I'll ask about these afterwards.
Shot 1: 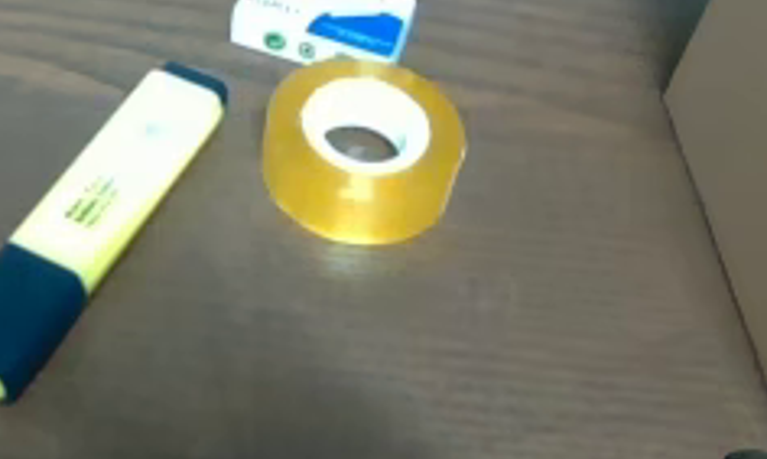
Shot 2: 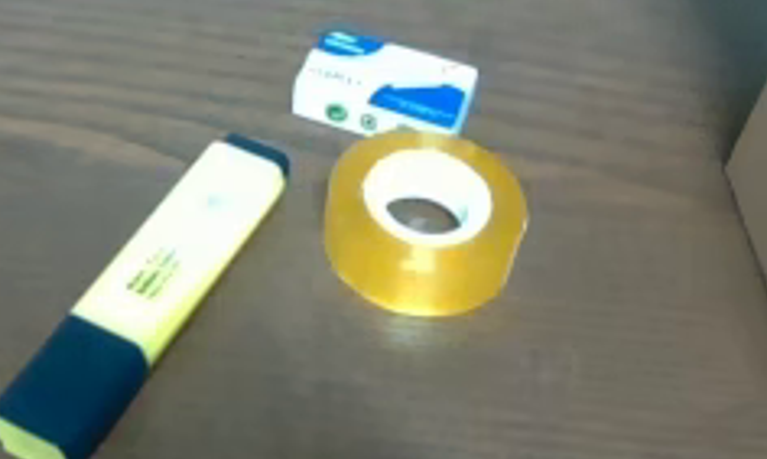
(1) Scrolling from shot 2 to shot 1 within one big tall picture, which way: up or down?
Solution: Down.
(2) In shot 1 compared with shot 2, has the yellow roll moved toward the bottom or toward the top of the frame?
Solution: Toward the top.
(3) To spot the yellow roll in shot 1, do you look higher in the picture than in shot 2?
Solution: Yes.
